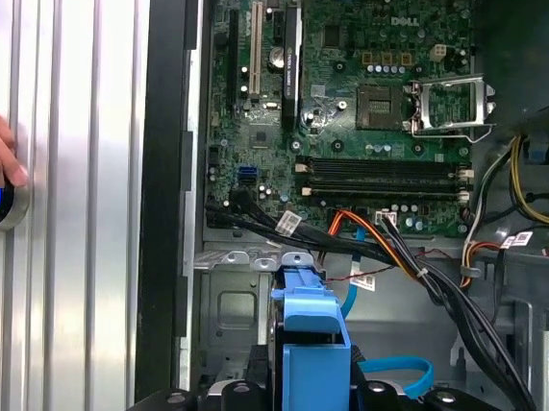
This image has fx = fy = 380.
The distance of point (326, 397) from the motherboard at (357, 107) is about 29 centimeters.
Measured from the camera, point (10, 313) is 36 centimeters away.
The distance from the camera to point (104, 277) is 37 centimeters.
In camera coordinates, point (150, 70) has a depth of 20 centimeters.
